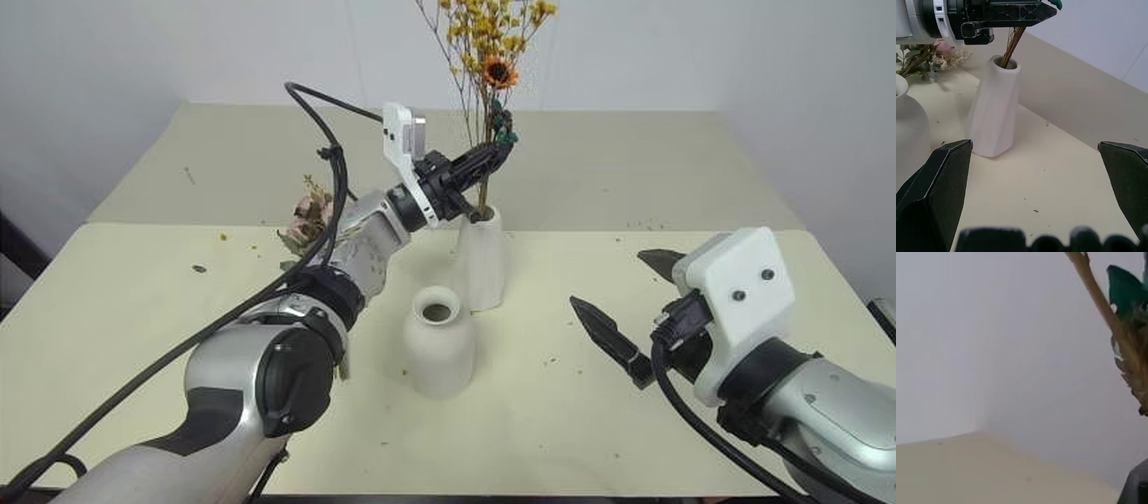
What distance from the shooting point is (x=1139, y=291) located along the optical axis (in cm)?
8.6

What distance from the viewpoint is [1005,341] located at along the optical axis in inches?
33.07

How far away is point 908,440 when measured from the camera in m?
0.74

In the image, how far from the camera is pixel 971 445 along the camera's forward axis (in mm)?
820
